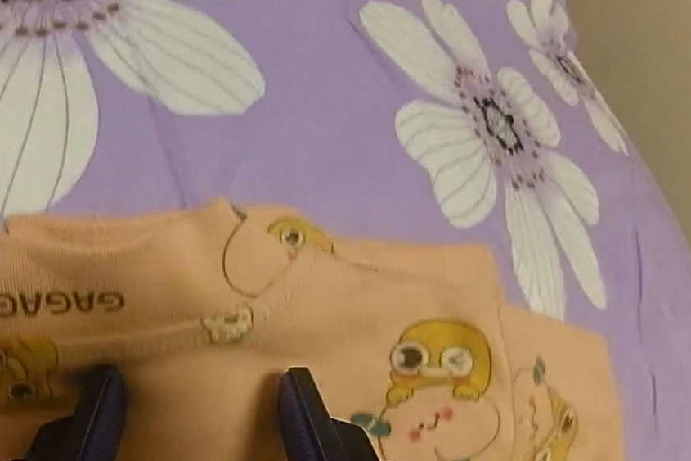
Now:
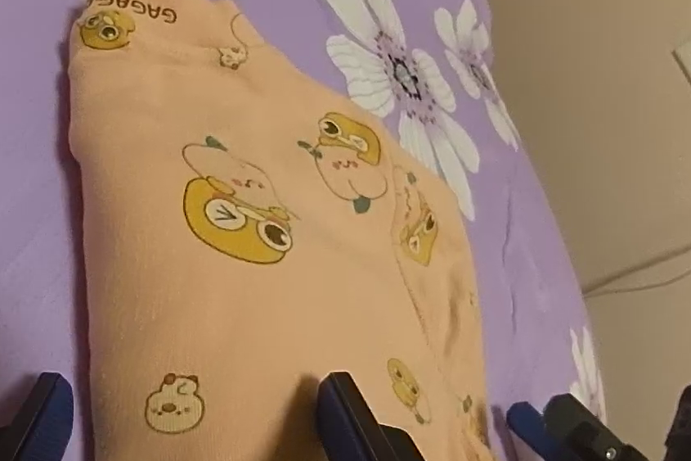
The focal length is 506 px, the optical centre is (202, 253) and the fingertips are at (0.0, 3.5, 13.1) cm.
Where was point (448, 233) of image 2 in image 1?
[592, 416]
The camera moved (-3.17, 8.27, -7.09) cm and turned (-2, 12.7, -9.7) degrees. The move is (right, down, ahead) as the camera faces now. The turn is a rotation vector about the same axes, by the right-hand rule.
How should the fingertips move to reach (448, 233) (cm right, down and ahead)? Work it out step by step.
Match in image 1: (592, 416)
Lens distortion: too large to triangulate
Depth ≈ 23.7 cm
Right of the camera ≈ 12.6 cm
Down from the camera ≈ -1.0 cm
From the fingertips = (right, down, depth) − fingertips = (12.6, -1.0, 23.7) − (0.0, 3.5, 13.1) = (12.6, -4.5, 10.6) cm
Would closing now pinch that exact spot? no
